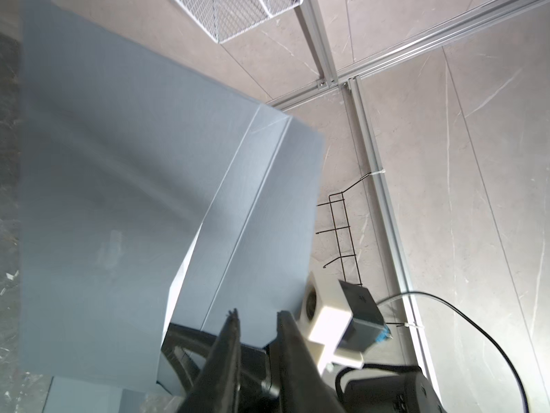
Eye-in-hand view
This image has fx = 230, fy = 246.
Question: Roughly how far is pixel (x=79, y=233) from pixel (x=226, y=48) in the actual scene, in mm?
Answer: 504 millimeters or so.

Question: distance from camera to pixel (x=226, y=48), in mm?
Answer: I'd say 491 millimeters.

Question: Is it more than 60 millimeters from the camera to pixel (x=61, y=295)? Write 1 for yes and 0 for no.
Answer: 1

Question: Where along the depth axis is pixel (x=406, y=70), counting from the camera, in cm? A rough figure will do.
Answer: The camera is 64 centimeters from pixel (x=406, y=70).

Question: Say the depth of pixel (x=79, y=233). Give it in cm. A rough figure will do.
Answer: I'd estimate 12 centimeters.

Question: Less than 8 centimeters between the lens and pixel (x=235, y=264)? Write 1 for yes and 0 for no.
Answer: 0

